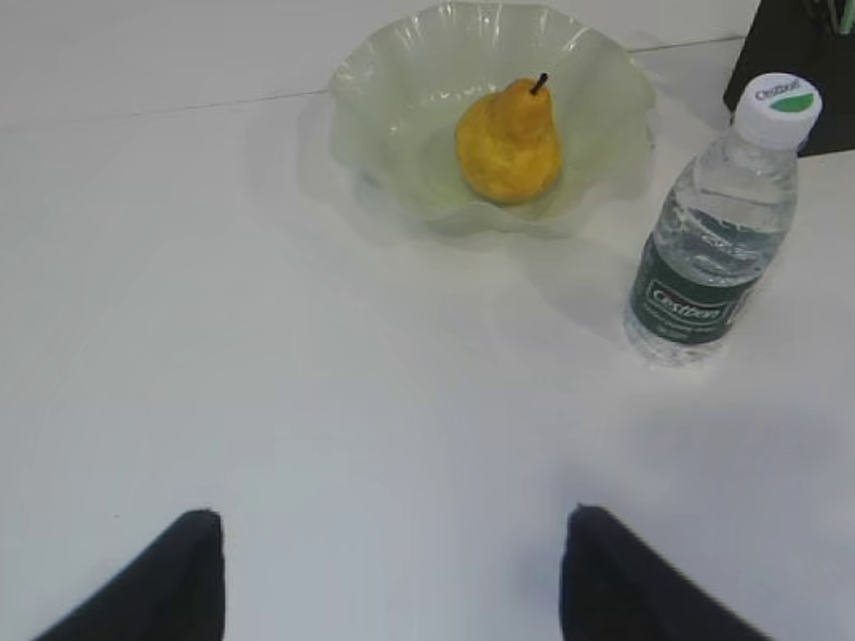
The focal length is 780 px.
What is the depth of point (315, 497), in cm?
43.2
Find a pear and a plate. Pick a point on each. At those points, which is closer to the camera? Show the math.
Pear: at (509, 141), depth ≈ 49.6 cm
Plate: at (395, 95), depth ≈ 57.4 cm
Comparison: 49.6 < 57.4
Closer to the camera: pear
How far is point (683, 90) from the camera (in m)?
0.599
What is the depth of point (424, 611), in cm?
39.6
